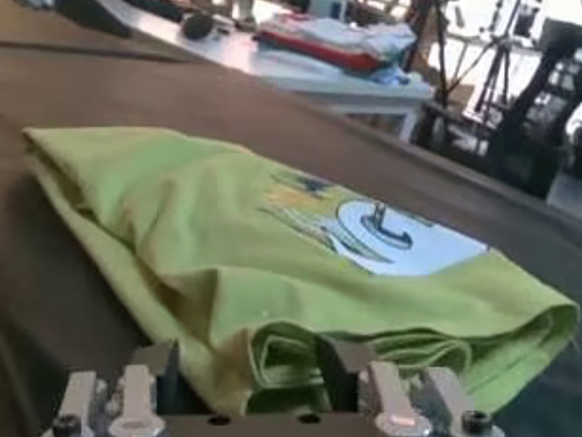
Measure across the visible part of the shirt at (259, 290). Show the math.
Physical size ≈ 24.6 cm
Endpoints: (56, 212), (518, 391)
Size in the image = sqrt((518 - 56)^2 + (391 - 212)^2) = 495 px
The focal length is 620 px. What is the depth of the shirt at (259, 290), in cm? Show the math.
Depth = focal length * physical size / size in the image = 620 * 24.6 / 495 = 30.8 cm
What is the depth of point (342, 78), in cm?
117.9
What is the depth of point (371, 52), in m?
1.200
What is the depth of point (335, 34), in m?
1.256
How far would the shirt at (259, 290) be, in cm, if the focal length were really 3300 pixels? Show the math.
Depth = focal length * physical size / size in the image = 3300 * 24.6 / 495 = 164.0 cm
